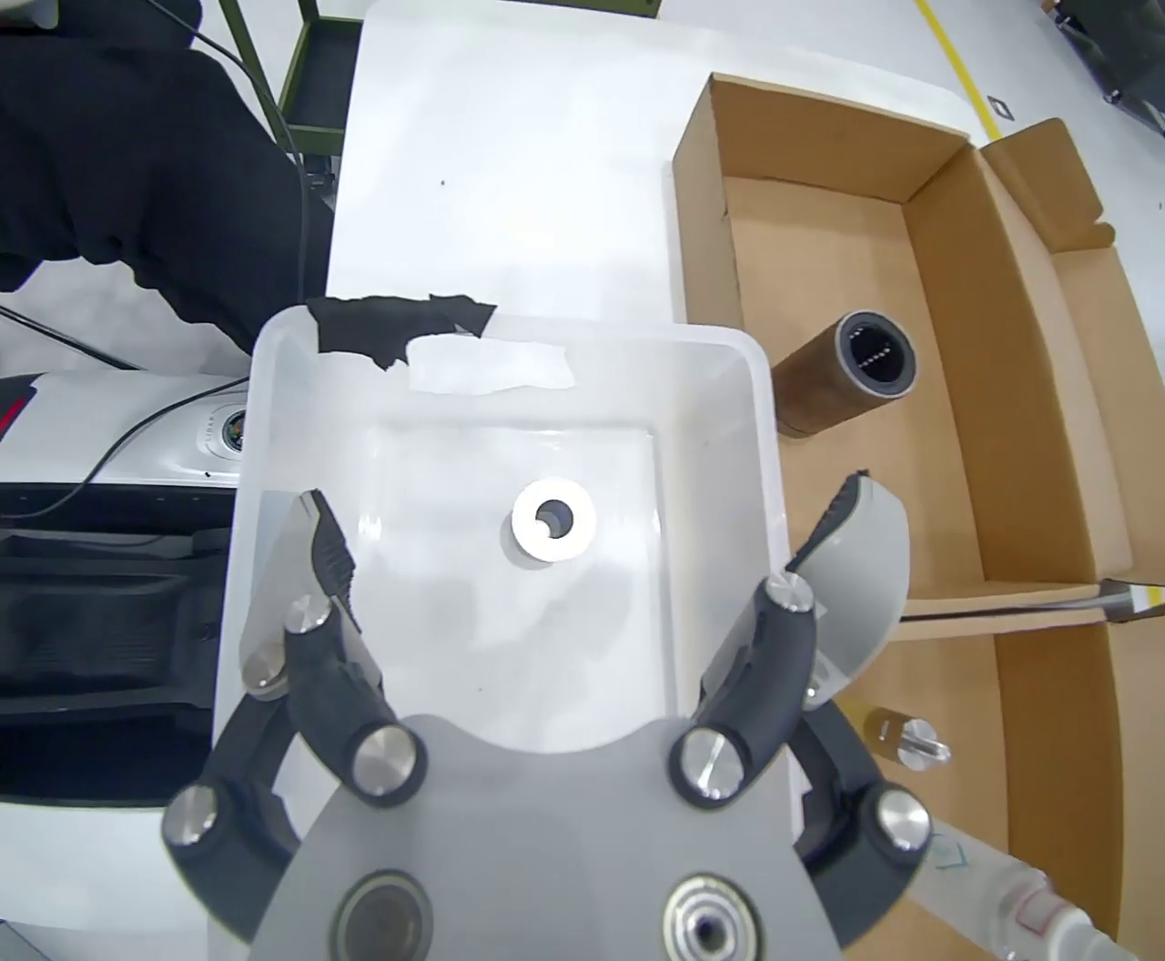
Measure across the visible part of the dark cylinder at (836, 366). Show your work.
Physical size ≈ 4.8 cm
Opposite edges: (821, 332), (857, 415)
Size in the image = √((857 − 821)² + (415 − 332)²) = 90 px
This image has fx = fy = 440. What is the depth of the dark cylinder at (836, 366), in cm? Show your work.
Distance from the camera = focal length × physical size ÷ size in the image = 440 × 4.8 ÷ 90 = 23.5 cm
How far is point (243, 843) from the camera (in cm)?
6.0
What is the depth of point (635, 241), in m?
0.298
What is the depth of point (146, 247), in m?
0.292
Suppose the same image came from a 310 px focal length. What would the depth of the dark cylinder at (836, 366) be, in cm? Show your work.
Distance from the camera = focal length × physical size ÷ size in the image = 310 × 4.8 ÷ 90 = 16.5 cm
